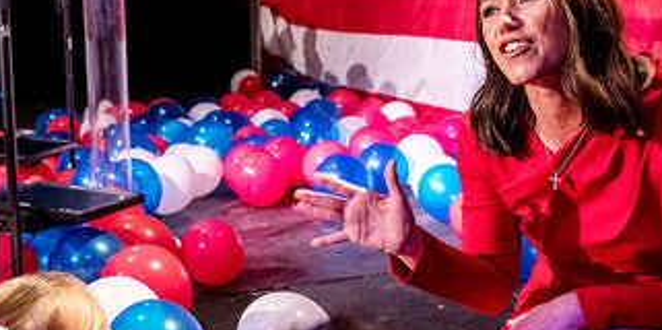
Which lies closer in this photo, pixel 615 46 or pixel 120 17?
pixel 615 46

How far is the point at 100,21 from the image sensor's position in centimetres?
335

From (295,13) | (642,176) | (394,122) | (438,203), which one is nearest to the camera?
(642,176)

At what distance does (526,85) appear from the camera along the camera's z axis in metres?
1.94

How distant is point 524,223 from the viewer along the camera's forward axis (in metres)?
2.03

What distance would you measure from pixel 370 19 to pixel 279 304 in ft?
12.8

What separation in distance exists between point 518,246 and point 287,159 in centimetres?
265

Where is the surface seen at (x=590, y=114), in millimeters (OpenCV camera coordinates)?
(424, -82, 1865)

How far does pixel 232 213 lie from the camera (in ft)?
15.1

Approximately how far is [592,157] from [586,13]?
0.79ft

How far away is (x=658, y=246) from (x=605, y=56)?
0.33m

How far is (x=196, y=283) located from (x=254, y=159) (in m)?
1.09

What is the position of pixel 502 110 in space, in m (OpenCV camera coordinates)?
(0.30, -0.10, 2.00)

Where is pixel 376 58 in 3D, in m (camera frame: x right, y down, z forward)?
(0.25, -0.60, 6.27)

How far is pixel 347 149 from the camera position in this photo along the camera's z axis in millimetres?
4896

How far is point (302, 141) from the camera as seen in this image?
5328 millimetres

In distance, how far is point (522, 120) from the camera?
2002 millimetres

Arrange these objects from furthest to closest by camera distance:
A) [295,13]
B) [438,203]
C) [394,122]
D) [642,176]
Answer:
1. [295,13]
2. [394,122]
3. [438,203]
4. [642,176]

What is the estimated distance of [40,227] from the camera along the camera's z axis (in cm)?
312

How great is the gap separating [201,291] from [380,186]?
121 cm

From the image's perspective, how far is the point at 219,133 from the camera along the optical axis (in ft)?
16.8

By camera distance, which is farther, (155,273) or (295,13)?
(295,13)

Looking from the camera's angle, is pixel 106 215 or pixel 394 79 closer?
pixel 106 215
